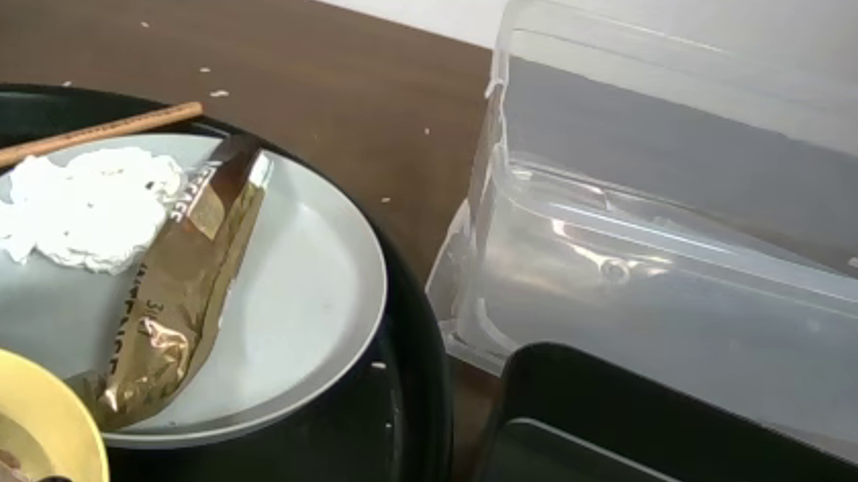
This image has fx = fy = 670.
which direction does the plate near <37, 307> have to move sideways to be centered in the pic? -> right
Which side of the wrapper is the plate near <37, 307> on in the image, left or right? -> left
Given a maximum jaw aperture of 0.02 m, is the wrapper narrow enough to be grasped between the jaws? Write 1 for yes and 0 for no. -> 0
